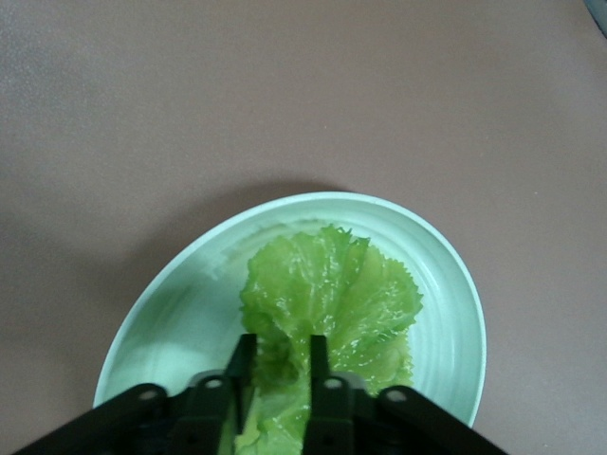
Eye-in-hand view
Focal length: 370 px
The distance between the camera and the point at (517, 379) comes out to 0.255 m.
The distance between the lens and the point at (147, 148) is 0.154 m.
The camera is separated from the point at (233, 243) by 0.155 m.
